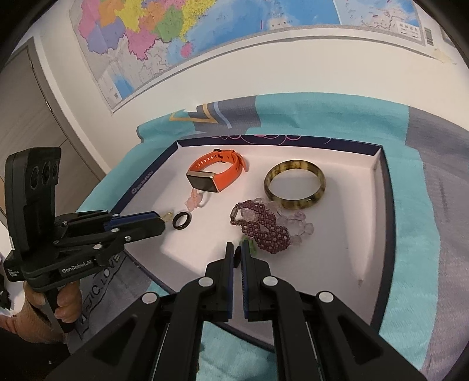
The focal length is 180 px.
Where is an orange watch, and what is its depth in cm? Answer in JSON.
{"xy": [209, 181], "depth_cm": 19.2}
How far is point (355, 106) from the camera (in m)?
0.189
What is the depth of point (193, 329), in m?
0.050
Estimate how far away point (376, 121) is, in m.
0.179
